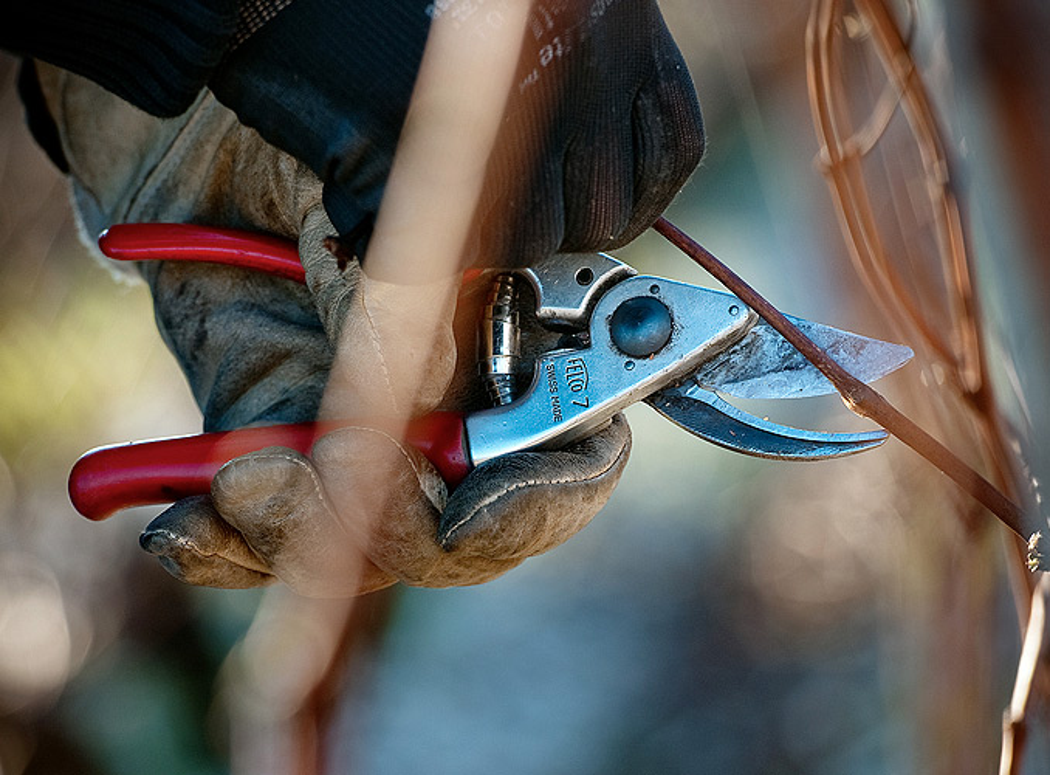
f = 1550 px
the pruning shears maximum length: 8.2 in.
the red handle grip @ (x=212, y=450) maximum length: 3.8 in.
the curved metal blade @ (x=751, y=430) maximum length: 2.3 in.
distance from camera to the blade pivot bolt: 15.2 in.
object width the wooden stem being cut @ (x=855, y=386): 0.2 in.
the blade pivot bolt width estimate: 0.6 in.
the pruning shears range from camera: 15.3 in.
